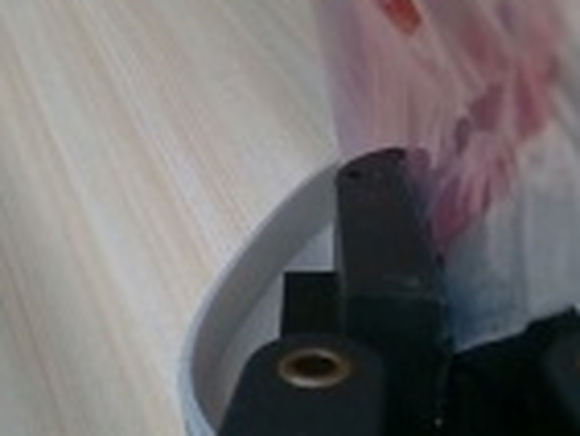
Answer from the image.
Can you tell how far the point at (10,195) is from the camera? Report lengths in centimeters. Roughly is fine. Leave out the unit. 30
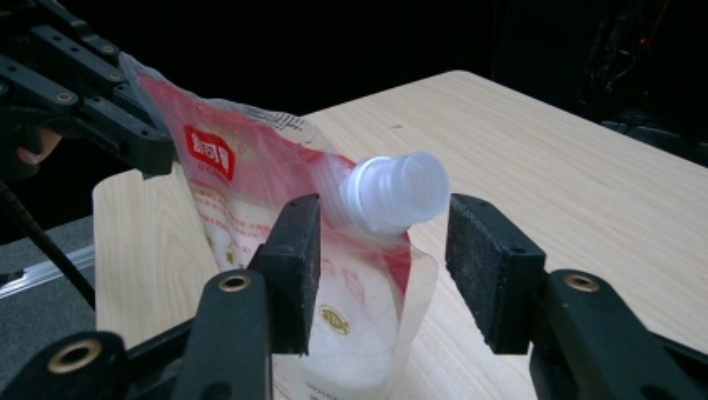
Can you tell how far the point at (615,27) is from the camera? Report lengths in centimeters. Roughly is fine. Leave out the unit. 147
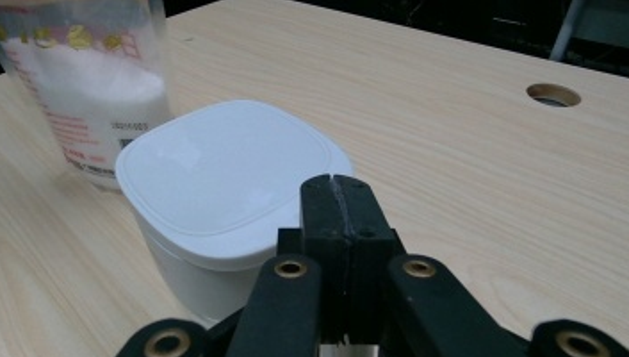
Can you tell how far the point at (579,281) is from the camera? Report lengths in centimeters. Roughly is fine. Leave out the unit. 24
